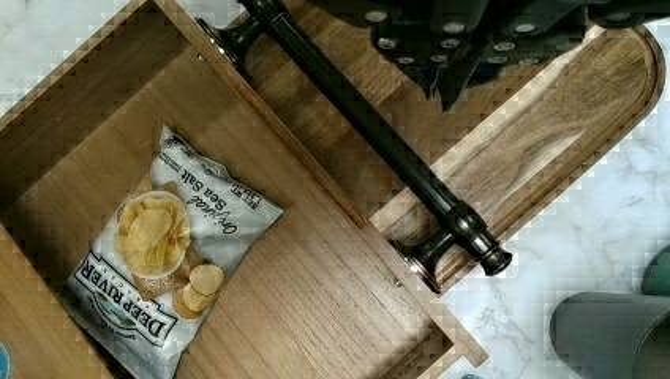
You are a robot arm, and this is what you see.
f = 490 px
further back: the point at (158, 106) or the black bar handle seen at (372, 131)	The point at (158, 106).
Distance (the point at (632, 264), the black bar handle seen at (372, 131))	25.8 centimetres.
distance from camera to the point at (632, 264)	42.2 centimetres.
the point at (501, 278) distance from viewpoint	43.0 centimetres.
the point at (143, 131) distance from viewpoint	43.9 centimetres.
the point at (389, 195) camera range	43.2 centimetres.
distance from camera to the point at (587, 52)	43.0 centimetres.
